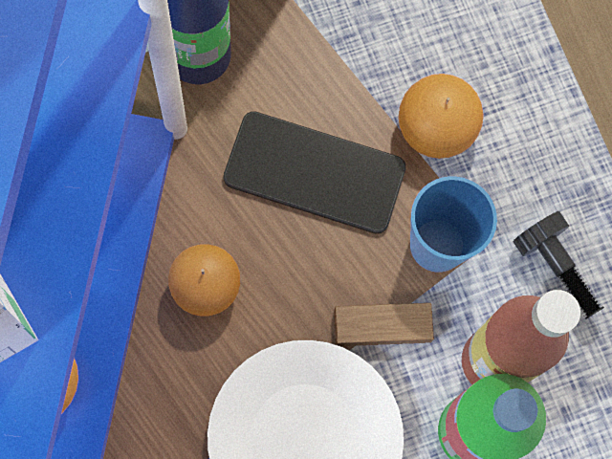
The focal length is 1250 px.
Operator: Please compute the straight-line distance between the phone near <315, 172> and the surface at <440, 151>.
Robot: Approximately 0.113 metres
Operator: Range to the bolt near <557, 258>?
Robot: Approximately 1.074 metres
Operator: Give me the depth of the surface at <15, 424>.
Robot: Approximately 0.788 metres
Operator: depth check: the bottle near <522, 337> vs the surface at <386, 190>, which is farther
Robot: The surface at <386, 190>
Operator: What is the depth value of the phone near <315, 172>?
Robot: Approximately 1.110 metres
